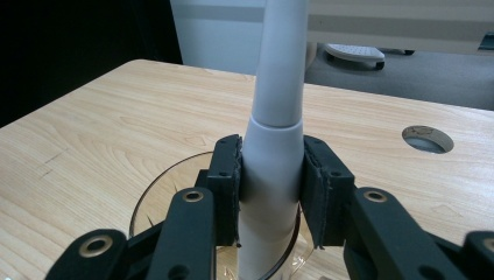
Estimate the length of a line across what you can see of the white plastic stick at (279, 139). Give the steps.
True size ≈ 2.0 cm
Edges: (245, 138), (302, 141)
Size in the image = √((302 − 245)² + (141 − 138)²) = 57 px
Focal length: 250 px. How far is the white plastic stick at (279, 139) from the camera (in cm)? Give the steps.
Depth = focal length × true size / size in the image = 250 × 2.0 / 57 = 8.8 cm
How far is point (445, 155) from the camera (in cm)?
26.2
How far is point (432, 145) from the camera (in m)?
0.276
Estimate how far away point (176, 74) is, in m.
0.476
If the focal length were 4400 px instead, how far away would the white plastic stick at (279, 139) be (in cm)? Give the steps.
Depth = focal length × true size / size in the image = 4400 × 2.0 / 57 = 154.4 cm
